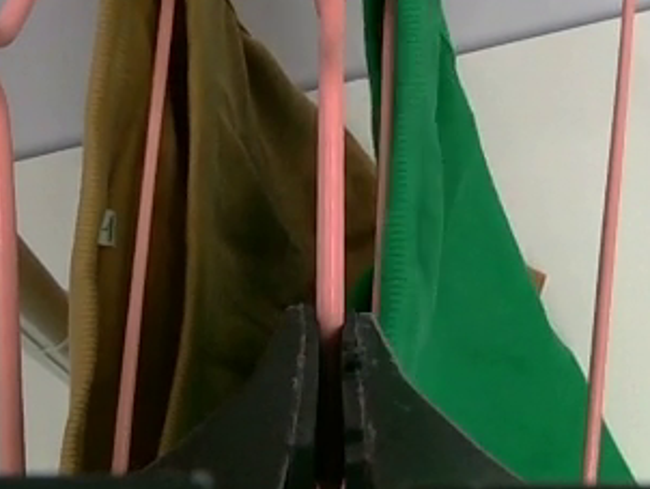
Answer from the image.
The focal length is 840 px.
Looking at this photo, is the spot at (x=394, y=470) or the spot at (x=371, y=350) farther from where the picture was taken? The spot at (x=371, y=350)
What distance is there between the spot at (x=371, y=350) and the spot at (x=571, y=93) (metres)? ~0.520 meters
Hey, which is nearer the camera, the spot at (x=427, y=418) or the spot at (x=638, y=3)? The spot at (x=427, y=418)
